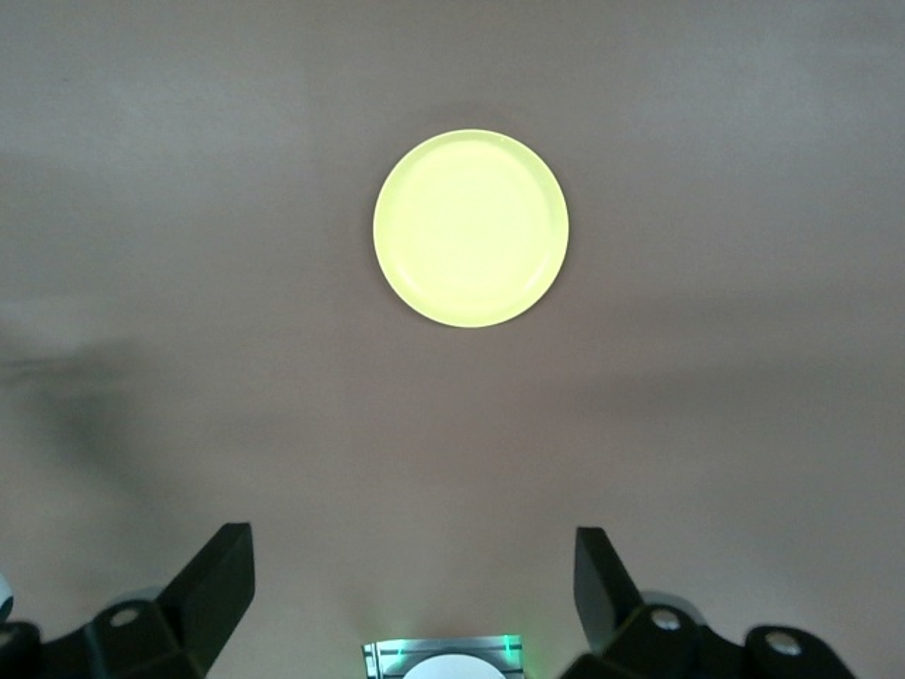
The yellow plate at column 470, row 215 has a depth from the camera of 52 centimeters.
From the image, the width of the yellow plate at column 470, row 215 is estimated at 18 centimeters.
